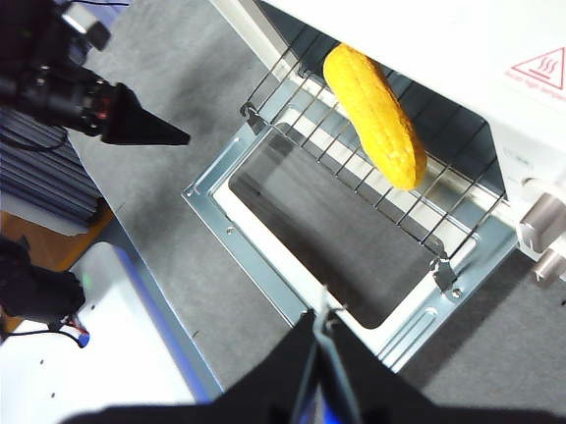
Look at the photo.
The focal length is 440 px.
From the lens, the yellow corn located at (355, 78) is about 31.6 cm away.
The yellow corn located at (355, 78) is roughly 3.5 cm across.
